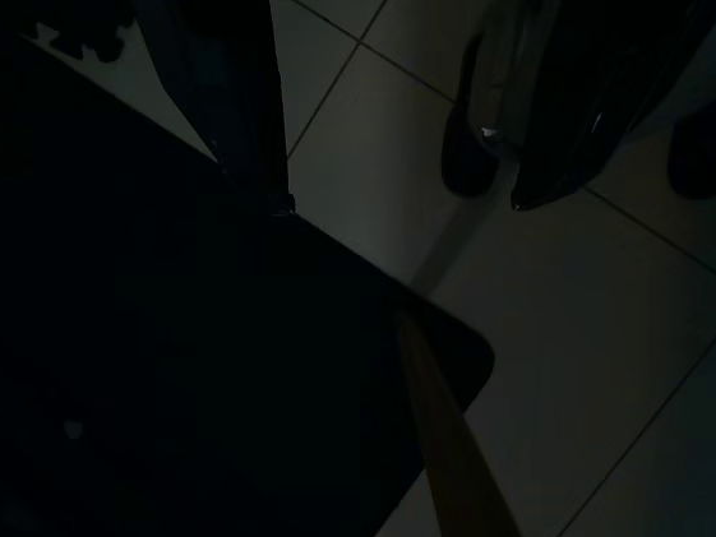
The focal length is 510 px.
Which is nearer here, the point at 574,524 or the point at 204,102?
the point at 204,102

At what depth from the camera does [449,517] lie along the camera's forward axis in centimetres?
34.1

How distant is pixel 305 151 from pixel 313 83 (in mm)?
87

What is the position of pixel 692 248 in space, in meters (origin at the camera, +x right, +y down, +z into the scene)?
(0.414, -0.025, 0.621)

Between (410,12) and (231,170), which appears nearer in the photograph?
(231,170)

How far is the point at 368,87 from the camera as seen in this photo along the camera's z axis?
646mm

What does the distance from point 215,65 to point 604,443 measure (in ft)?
2.434

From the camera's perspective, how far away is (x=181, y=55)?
6.9 centimetres

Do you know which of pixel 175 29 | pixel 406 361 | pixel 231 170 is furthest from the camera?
pixel 406 361

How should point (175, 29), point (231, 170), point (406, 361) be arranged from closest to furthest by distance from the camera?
point (175, 29), point (231, 170), point (406, 361)

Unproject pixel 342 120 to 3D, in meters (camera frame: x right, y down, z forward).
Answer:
(-0.020, -0.192, 0.657)

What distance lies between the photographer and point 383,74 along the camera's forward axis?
0.642m

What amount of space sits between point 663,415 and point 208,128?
744 mm

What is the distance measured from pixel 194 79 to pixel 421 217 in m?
0.599

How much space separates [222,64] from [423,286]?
613mm

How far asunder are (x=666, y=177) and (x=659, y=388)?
0.269 m

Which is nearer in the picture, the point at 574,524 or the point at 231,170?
the point at 231,170

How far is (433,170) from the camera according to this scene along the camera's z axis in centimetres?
65.0

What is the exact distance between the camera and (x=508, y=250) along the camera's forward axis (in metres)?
0.651

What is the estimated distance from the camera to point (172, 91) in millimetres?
77

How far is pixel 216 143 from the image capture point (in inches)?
3.33

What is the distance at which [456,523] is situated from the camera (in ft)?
1.085

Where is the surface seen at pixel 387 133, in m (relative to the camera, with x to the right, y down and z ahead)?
(0.038, -0.174, 0.651)
